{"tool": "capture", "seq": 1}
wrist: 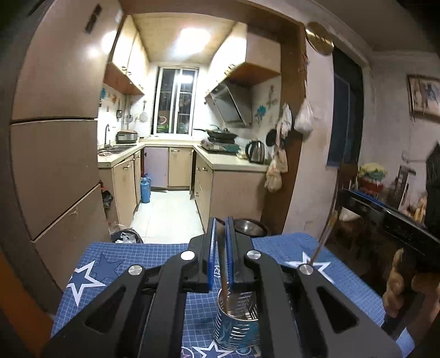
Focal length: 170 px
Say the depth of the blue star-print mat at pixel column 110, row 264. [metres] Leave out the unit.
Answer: 0.34
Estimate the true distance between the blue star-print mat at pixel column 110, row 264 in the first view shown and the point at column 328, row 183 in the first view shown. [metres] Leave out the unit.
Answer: 1.68
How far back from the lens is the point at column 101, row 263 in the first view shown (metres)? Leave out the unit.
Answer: 0.33
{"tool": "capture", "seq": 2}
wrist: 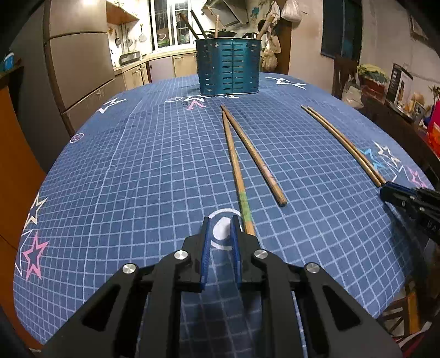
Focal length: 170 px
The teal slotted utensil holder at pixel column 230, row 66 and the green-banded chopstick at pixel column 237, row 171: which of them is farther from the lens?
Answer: teal slotted utensil holder
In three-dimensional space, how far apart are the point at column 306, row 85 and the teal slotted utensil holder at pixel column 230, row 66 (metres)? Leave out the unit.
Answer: 0.34
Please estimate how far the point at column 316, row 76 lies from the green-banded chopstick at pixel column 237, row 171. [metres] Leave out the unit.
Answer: 1.67
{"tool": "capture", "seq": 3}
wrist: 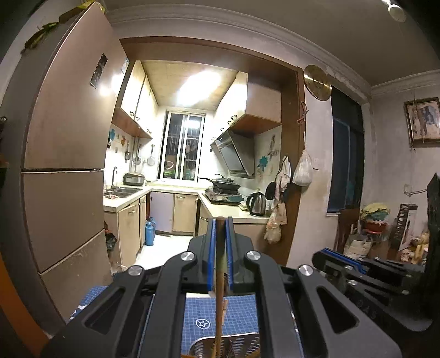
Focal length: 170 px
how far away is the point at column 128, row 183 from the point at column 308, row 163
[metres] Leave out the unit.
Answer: 2.60
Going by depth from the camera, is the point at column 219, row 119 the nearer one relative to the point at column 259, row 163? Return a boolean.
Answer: False
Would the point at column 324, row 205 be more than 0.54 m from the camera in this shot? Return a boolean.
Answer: True
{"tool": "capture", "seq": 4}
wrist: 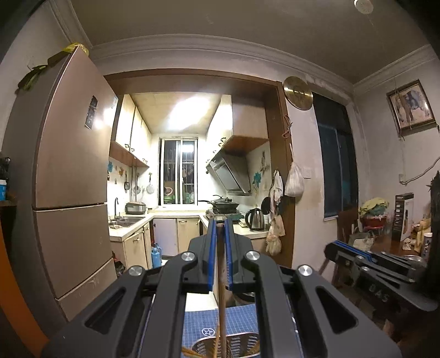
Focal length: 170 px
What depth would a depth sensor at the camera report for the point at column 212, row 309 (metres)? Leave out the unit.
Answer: 0.50
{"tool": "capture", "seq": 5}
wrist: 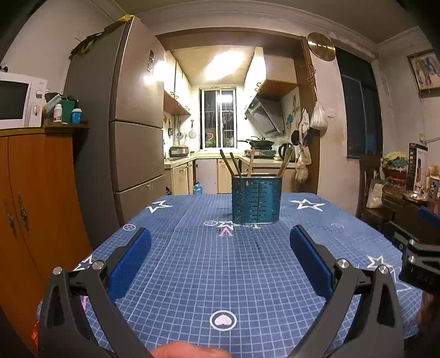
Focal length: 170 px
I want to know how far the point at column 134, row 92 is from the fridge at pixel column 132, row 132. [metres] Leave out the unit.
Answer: 0.23
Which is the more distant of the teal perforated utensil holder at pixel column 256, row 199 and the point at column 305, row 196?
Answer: point at column 305, row 196
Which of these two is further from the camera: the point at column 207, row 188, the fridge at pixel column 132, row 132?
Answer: point at column 207, row 188
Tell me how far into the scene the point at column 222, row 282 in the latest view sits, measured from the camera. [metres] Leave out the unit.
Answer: 0.26
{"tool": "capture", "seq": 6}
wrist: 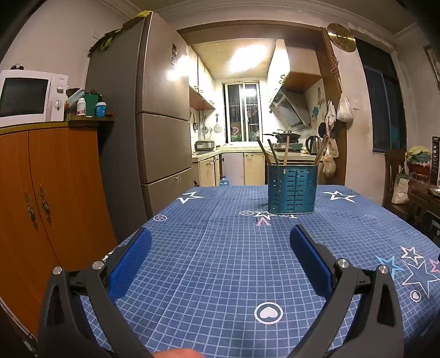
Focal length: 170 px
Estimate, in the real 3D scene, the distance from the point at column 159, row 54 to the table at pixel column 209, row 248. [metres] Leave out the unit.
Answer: 1.00
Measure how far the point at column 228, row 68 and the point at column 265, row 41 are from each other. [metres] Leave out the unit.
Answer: 1.13
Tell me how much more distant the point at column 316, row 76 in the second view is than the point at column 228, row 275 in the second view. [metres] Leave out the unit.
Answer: 1.07
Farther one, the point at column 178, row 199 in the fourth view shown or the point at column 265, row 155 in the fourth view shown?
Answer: point at column 178, row 199 in the fourth view shown
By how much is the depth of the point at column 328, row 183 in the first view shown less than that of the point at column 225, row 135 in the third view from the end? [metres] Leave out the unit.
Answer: 0.37
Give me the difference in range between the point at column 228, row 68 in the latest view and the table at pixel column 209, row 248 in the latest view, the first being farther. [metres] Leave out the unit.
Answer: 2.29
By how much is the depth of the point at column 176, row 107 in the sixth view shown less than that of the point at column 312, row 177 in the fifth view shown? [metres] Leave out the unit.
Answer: 0.42
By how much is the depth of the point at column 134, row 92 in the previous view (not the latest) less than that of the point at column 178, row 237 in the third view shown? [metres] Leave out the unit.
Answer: 1.93
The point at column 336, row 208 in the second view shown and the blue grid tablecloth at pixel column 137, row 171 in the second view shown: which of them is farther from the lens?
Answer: blue grid tablecloth at pixel column 137, row 171 in the second view shown
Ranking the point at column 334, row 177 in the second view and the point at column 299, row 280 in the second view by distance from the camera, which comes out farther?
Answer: point at column 334, row 177 in the second view
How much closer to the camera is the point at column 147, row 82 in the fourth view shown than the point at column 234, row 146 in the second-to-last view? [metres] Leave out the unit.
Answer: 2.44
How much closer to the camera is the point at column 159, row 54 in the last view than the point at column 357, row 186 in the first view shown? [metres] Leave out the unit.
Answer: 0.77
